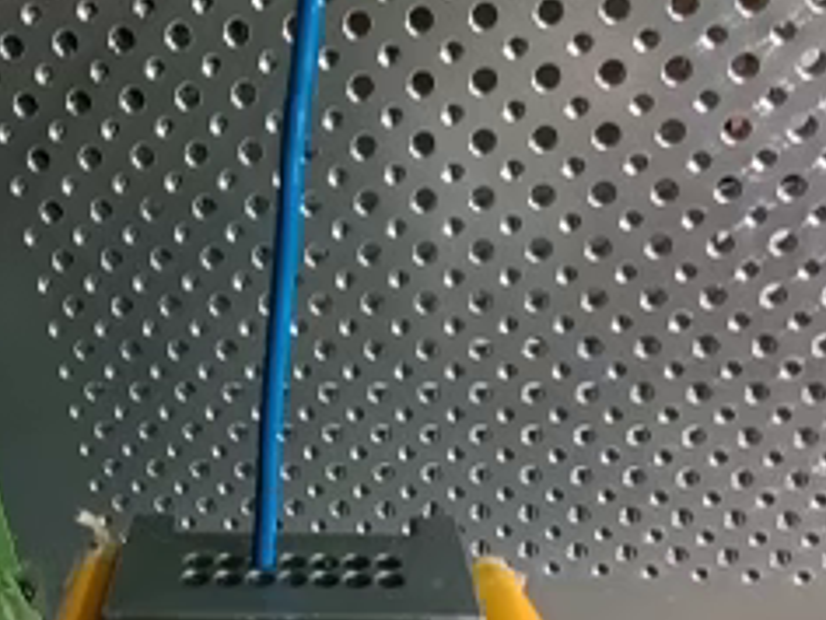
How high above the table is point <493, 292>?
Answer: Its height is 0.0 cm.
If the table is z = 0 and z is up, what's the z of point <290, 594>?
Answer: Its height is 27.2 cm.
